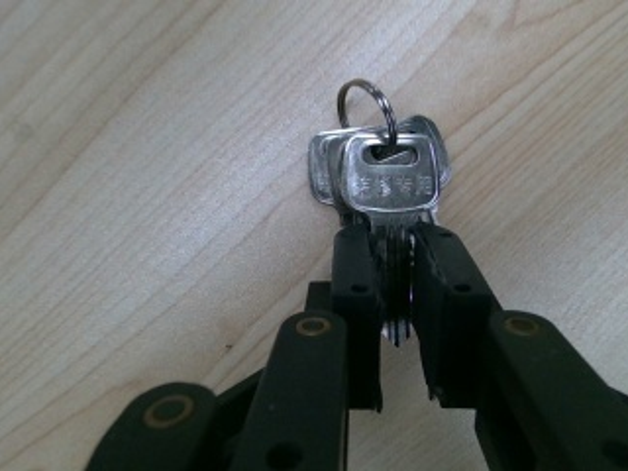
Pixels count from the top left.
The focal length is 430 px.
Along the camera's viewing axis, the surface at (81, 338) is 5 inches out.
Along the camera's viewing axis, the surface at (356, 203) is 4 inches out.
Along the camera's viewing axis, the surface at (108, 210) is 5 inches out.
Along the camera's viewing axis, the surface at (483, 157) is 4 inches out.
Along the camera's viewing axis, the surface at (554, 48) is 4 inches out.
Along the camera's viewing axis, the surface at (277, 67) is 5 inches out.
